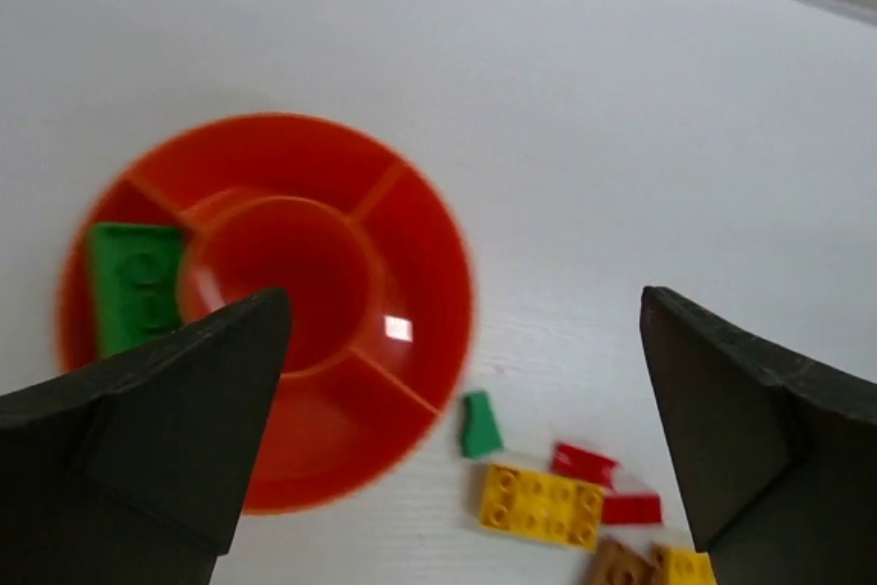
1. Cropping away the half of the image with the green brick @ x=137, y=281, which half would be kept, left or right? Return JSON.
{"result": "right"}
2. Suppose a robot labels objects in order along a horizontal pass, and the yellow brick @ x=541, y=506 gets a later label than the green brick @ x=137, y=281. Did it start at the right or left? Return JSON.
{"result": "left"}
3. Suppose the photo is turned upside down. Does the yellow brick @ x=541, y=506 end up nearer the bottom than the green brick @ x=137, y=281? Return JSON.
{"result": "no"}
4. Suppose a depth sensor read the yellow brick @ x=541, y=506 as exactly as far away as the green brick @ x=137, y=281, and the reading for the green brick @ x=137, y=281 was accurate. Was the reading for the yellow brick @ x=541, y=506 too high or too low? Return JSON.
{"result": "too low"}
